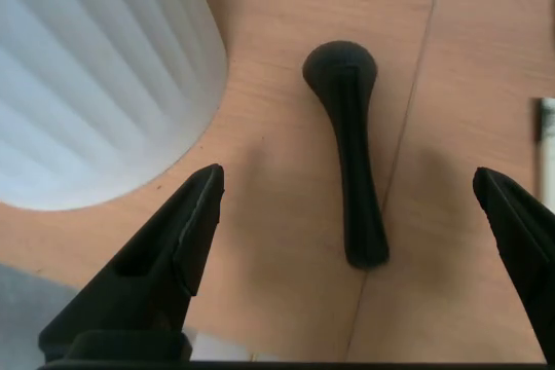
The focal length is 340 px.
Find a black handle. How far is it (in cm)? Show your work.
Pixel: (340, 65)
Opposite edges: (333, 42), (385, 262)
Size in pixels = sqrt((385 - 333)**2 + (262 - 42)**2) = 226 px
Actual size ~ 13.6 cm
Distance from the camera = focal length * actual size / size in pixels = 340 * 13.6 / 226 = 20.5 cm
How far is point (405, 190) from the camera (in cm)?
19.6
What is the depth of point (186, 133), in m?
0.194
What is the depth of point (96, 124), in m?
0.150
